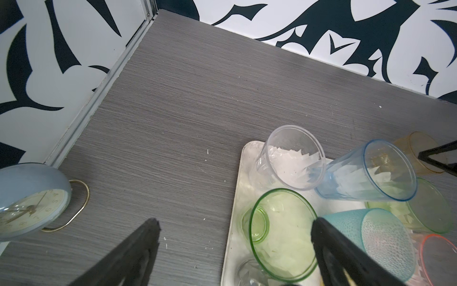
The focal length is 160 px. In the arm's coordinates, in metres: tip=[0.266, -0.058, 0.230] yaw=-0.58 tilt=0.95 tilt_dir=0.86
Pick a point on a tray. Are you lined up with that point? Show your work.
Tray: at (238, 252)
Going straight down, the gripper lands at: (210, 225)
Gap right in the picture ≈ 0.050 m
Gap up in the picture ≈ -0.039 m
Picture right, in the arm's axes = (cos(yaw), sin(yaw)) = (cos(-0.58), sin(-0.58)) = (0.836, -0.548)
Picture up, in the arm's axes = (-sin(yaw), cos(yaw)) = (0.548, 0.836)
Move = gap right × picture right + gap up × picture up = 0.050 × (0.836, -0.548) + (-0.039) × (0.548, 0.836) = (0.020, -0.060) m
New position = tip + move = (0.266, -0.058) + (0.020, -0.060) = (0.286, -0.118) m
Length of the move = √(0.020² + (-0.060)²) = 0.063 m
Lined up (within 0.02 m)? 0.063 ≥ 0.02, so no
